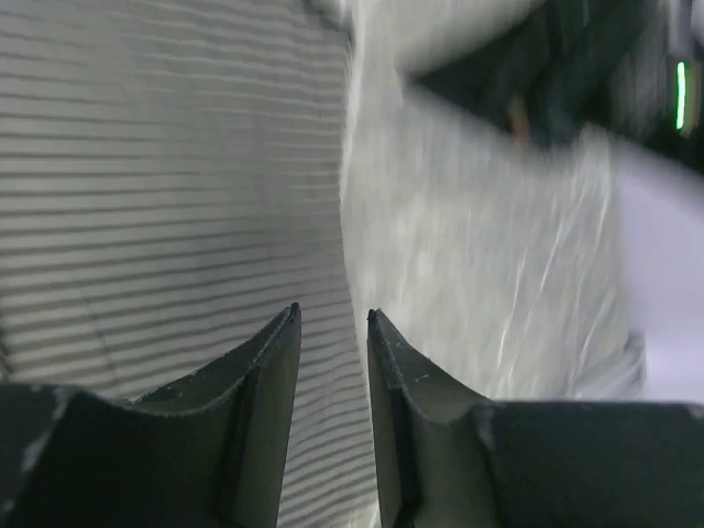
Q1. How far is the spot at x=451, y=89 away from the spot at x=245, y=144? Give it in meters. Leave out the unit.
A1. 0.128

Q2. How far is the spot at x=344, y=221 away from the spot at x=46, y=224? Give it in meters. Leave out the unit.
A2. 0.180

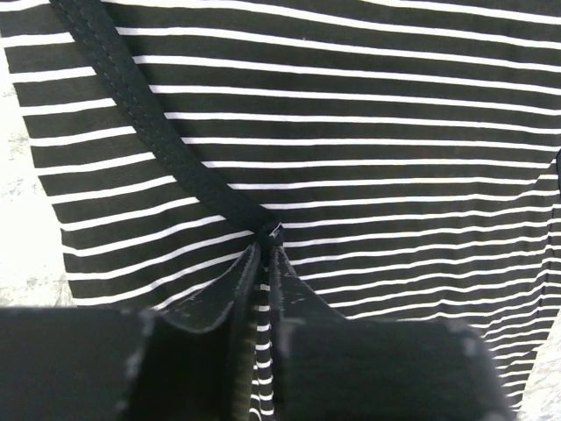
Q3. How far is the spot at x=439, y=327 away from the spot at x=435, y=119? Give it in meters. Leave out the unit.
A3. 0.145

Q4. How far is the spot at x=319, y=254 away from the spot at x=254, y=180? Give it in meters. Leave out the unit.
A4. 0.049

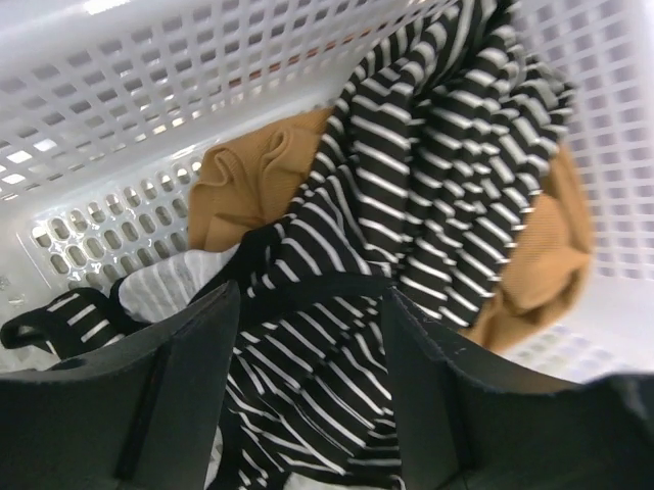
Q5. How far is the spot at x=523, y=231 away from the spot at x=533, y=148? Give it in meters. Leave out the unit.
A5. 0.048

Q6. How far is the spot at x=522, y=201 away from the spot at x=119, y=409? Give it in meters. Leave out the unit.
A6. 0.194

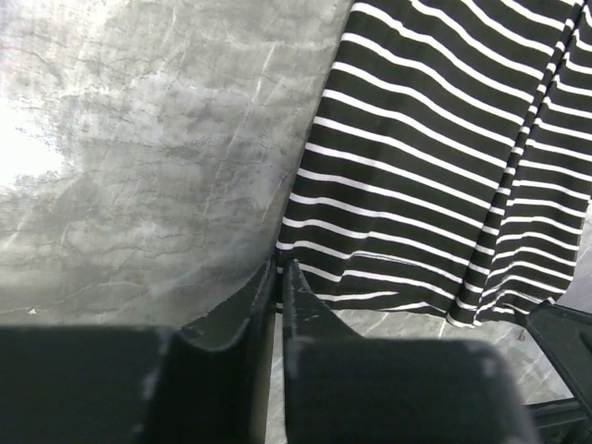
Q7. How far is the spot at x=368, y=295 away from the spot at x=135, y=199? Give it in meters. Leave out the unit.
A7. 0.110

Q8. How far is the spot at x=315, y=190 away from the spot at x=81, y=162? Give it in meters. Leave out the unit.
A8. 0.081

